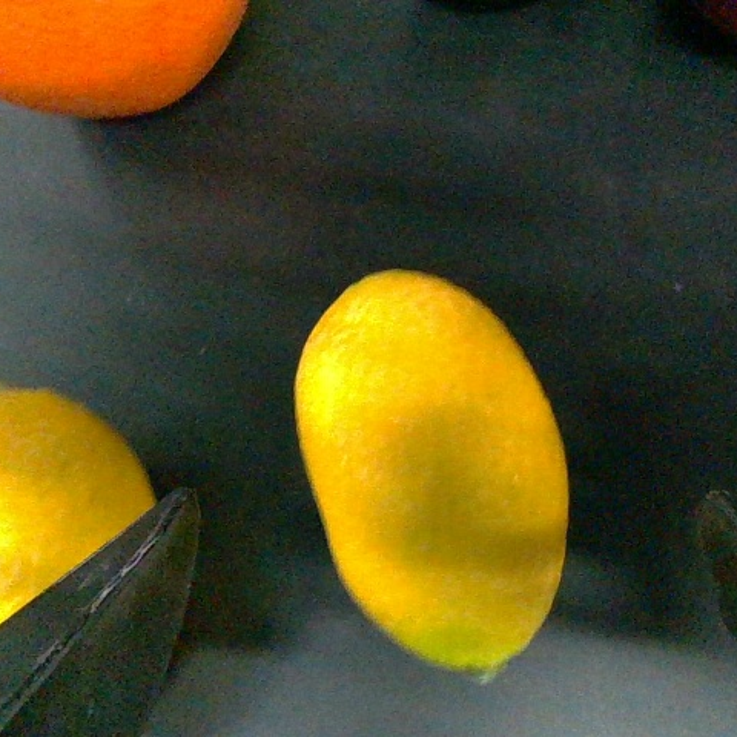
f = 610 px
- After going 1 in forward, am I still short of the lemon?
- nope
